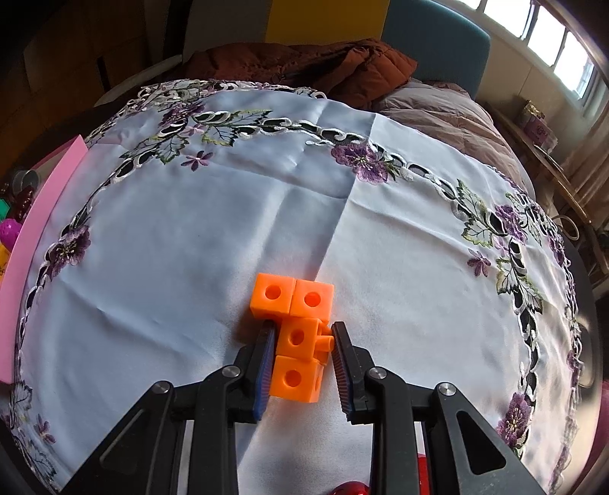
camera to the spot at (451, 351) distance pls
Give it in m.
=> Roughly 0.127 m.
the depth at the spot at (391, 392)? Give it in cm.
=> 6.7 cm or so.
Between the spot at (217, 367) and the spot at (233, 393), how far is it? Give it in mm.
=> approx 44 mm
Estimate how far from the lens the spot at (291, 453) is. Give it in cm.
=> Approximately 9.0 cm.
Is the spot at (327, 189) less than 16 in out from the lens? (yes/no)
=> Yes.
